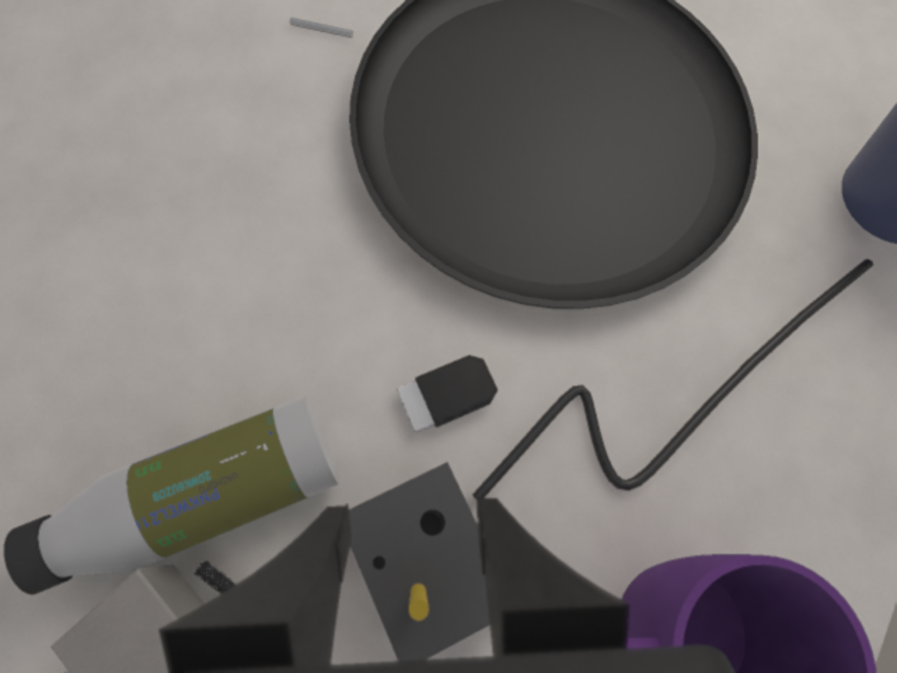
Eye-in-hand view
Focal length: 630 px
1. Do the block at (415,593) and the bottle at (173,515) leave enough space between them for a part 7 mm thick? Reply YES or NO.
YES
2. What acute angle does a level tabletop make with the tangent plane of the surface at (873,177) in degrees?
80
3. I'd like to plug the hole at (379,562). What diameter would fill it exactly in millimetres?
5
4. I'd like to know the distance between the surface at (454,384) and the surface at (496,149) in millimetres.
144
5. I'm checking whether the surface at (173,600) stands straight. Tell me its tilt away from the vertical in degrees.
1
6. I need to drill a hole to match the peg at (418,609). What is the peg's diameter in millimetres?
6
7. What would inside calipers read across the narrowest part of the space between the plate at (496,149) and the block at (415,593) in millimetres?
91
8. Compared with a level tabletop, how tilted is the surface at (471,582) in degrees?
0
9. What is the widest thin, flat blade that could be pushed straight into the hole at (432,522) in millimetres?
11
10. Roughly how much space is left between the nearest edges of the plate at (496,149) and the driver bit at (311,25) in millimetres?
22
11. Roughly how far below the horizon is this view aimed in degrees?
72
